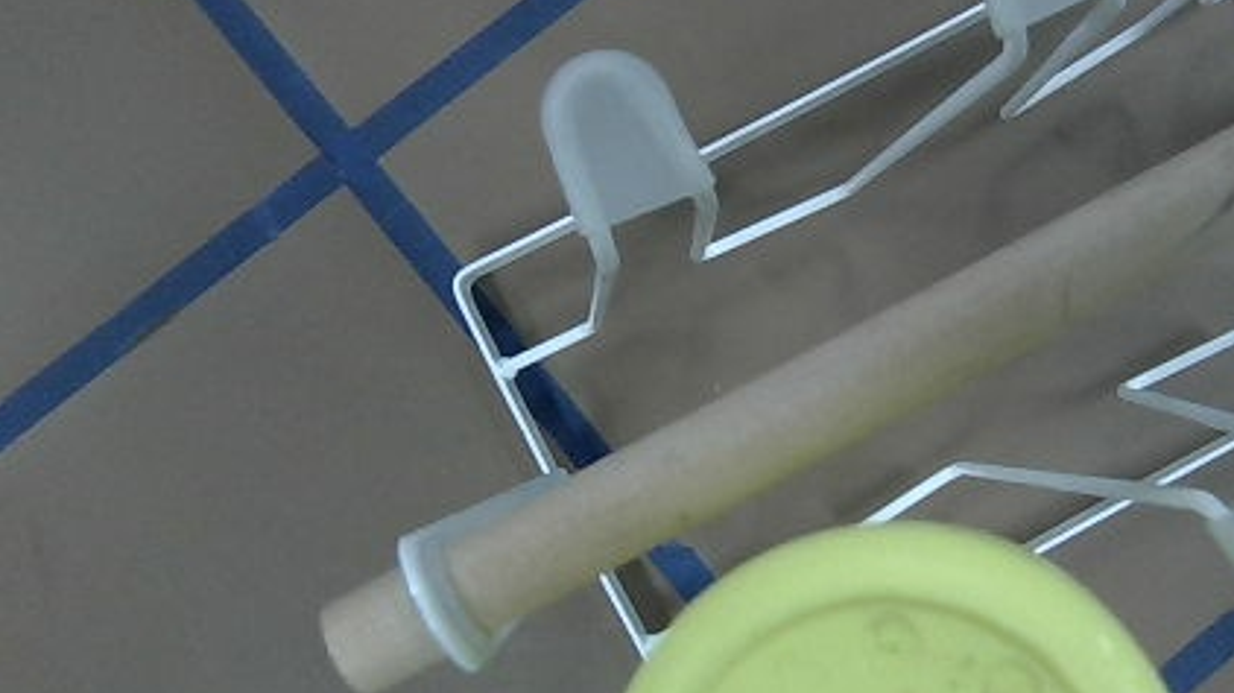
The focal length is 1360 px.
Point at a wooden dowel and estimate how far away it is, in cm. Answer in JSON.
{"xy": [1086, 290], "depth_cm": 17.6}
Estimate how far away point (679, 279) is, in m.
0.34
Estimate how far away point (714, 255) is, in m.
0.35
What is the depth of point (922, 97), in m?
0.35
